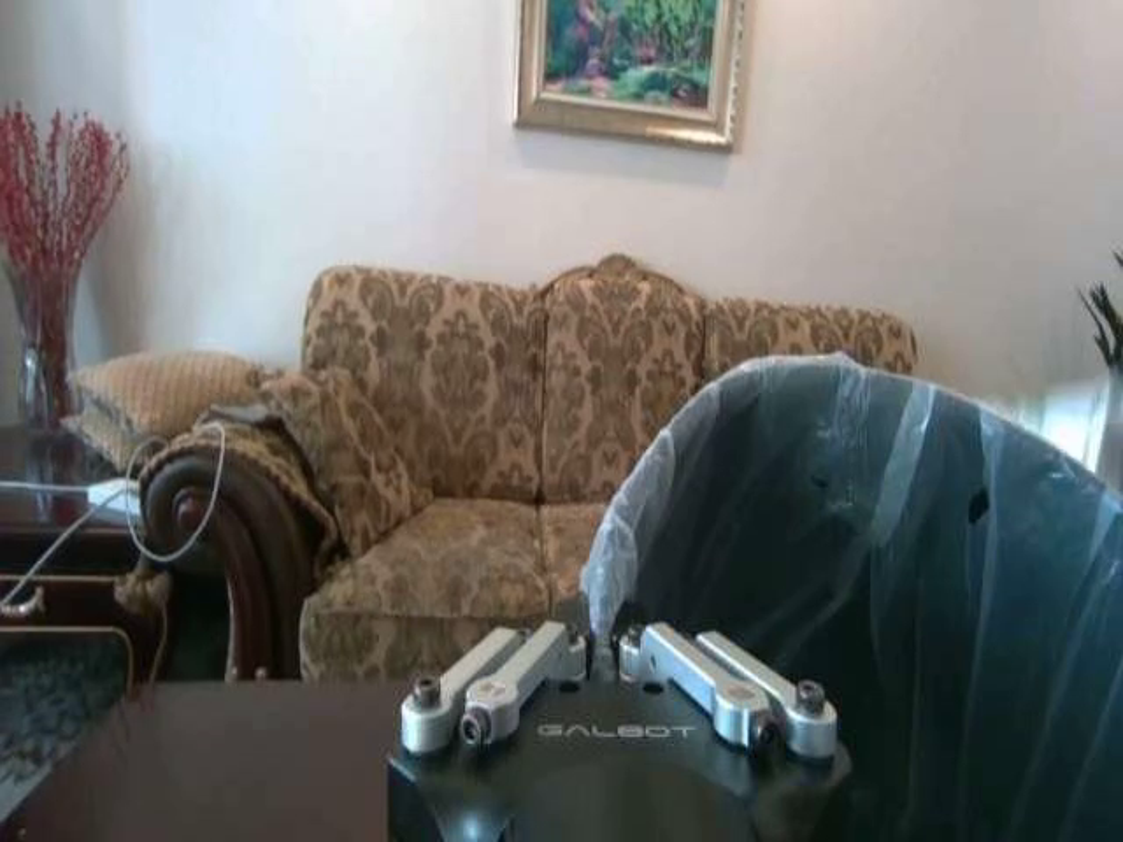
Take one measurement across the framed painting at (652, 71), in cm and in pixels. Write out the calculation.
Actual size ≈ 78.7 cm
Endpoints: (519, 66), (736, 75)
Apparent size = √((736 − 519)² + (75 − 66)²) = 217 px
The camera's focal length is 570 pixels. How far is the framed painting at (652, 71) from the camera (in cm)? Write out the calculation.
Depth = focal length × actual size ÷ apparent size = 570 × 78.7 ÷ 217 = 206.7 cm
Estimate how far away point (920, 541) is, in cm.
24.9
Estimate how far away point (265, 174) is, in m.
1.96
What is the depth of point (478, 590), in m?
1.25
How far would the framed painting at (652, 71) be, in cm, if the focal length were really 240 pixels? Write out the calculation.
Depth = focal length × actual size ÷ apparent size = 240 × 78.7 ÷ 217 = 87.0 cm
